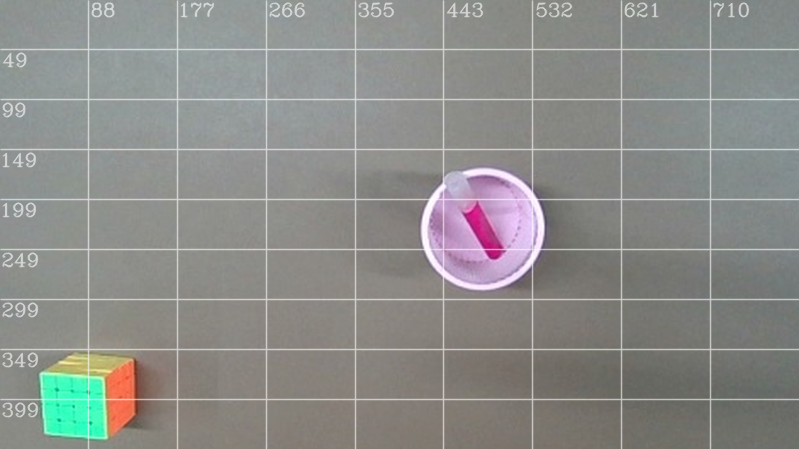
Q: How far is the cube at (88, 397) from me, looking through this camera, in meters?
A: 0.570
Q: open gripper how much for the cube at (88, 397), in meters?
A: 0.081
